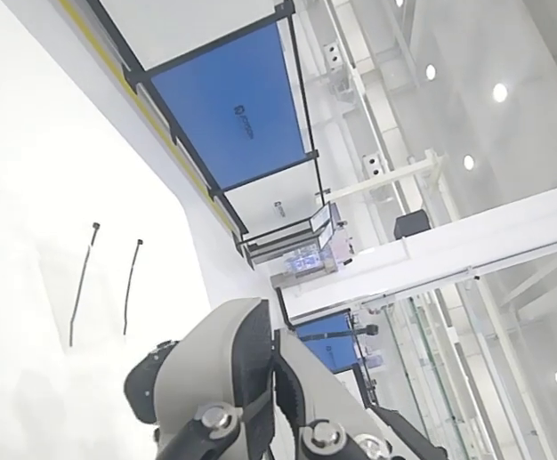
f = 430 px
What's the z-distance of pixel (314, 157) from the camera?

Approximately 372 cm.

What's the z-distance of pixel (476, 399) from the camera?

Approximately 467 cm.

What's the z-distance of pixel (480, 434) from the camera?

Approximately 456 cm.

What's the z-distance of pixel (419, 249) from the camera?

Approximately 370 cm.

